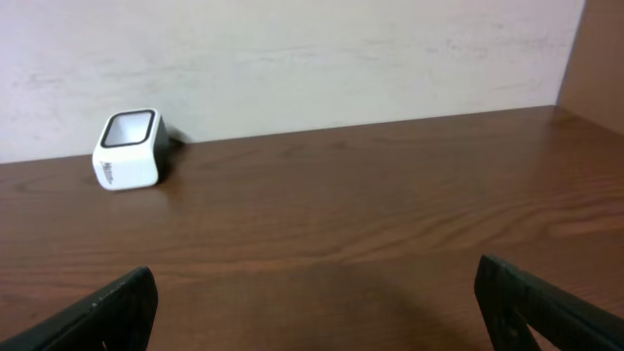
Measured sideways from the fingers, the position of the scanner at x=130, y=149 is 10.2 in to the left.
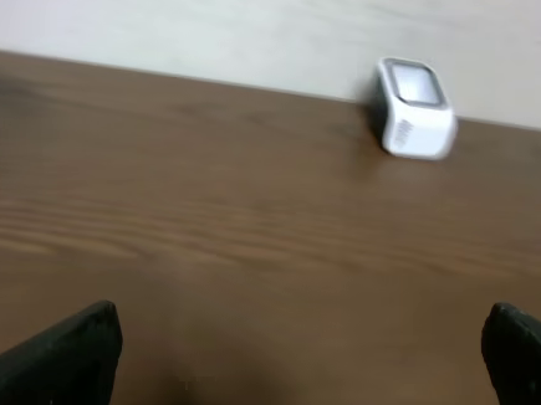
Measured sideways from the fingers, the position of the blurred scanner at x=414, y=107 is 5.5 in to the right.
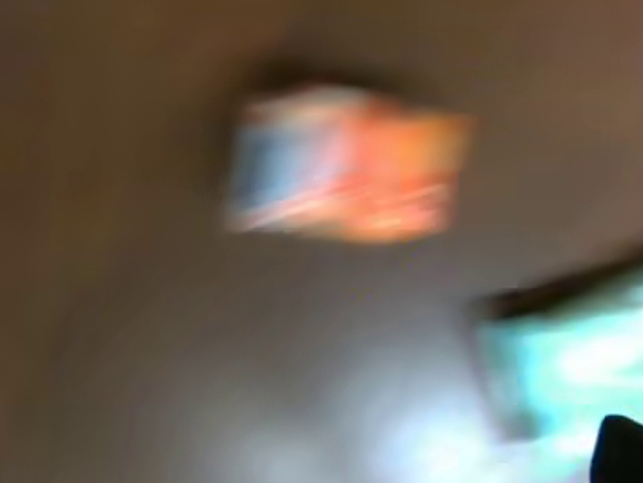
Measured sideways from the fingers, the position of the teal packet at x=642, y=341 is 6.9 in to the right.
